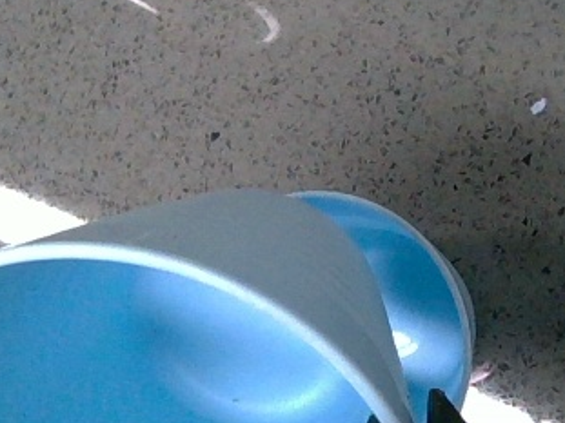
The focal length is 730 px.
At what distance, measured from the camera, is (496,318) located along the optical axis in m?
0.24

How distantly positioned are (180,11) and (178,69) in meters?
0.02

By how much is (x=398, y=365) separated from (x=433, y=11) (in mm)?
179

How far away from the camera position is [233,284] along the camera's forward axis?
75 mm

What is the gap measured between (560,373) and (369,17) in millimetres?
141

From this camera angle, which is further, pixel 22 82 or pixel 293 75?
pixel 22 82

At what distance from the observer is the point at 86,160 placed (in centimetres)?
30.6

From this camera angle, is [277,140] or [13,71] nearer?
[277,140]

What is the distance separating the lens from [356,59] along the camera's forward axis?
264 millimetres

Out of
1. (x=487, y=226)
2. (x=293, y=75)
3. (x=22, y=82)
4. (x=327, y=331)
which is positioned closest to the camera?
(x=327, y=331)

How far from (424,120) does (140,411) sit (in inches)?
5.72

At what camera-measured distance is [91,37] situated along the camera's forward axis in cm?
30.9

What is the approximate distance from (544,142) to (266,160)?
0.331ft

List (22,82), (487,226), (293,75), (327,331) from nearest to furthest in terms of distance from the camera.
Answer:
(327,331) < (487,226) < (293,75) < (22,82)

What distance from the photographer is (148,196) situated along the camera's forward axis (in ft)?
0.96

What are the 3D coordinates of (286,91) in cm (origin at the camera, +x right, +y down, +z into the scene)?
(0.2, -4.5, 27.4)

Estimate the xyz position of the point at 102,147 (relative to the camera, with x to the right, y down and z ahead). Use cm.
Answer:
(-7.3, -2.6, 30.3)

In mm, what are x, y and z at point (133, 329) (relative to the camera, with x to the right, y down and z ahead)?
(-33, 27, 163)

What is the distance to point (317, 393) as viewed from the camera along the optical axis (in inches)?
6.67

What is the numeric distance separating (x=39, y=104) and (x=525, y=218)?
20.7cm

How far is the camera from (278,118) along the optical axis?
0.901 feet

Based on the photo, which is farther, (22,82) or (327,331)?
(22,82)

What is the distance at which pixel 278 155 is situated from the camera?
27.4cm
